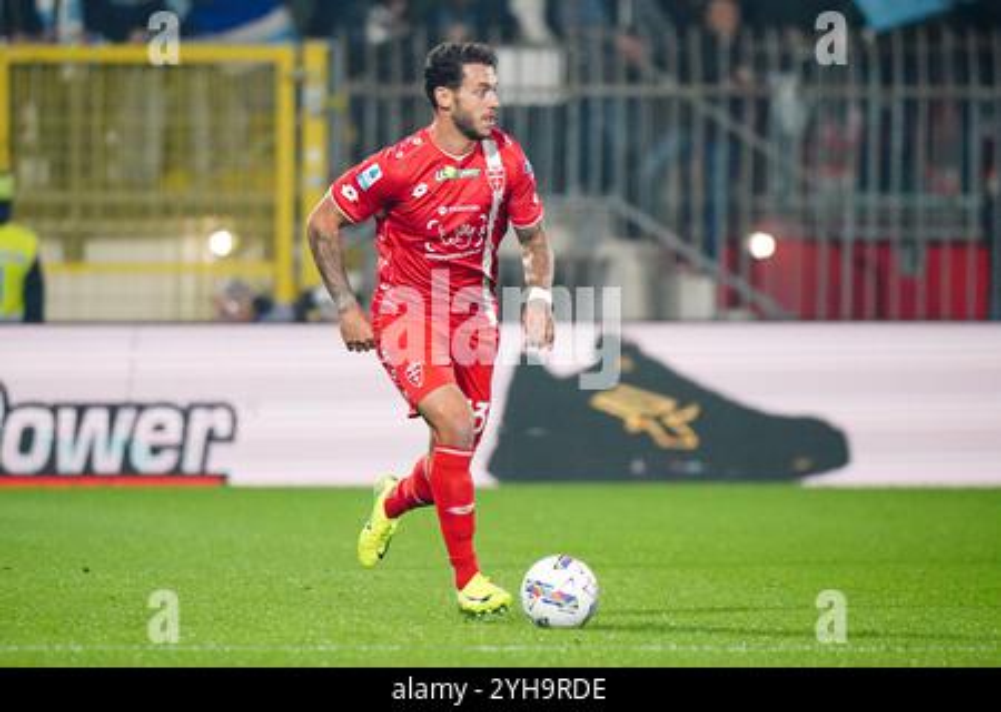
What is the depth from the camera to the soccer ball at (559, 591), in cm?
972.7
